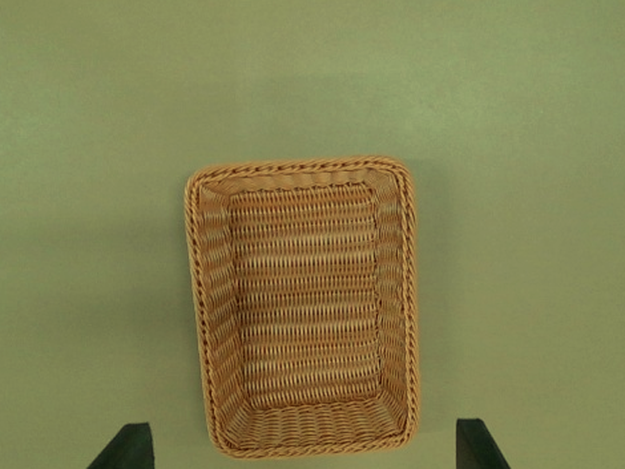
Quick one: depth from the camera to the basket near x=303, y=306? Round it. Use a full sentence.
The range from the camera to the basket near x=303, y=306 is 62 cm.
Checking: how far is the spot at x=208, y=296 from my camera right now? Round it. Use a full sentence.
The spot at x=208, y=296 appears at a camera distance of 58 cm.
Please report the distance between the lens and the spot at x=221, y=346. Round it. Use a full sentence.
From the viewpoint of this photo, the spot at x=221, y=346 is 60 cm away.
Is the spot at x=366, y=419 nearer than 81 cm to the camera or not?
yep
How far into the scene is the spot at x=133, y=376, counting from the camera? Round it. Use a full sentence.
The estimated depth of the spot at x=133, y=376 from the camera is 65 cm.
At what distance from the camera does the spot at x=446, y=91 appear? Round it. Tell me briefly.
The spot at x=446, y=91 is at a depth of 58 cm.
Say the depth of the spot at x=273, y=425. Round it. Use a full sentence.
From where the picture was taken, the spot at x=273, y=425 is about 63 cm away.
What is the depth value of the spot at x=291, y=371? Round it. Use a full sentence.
The spot at x=291, y=371 has a depth from the camera of 64 cm.
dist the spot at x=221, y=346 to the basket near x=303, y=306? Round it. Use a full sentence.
distance from the spot at x=221, y=346 to the basket near x=303, y=306 is roughly 11 cm
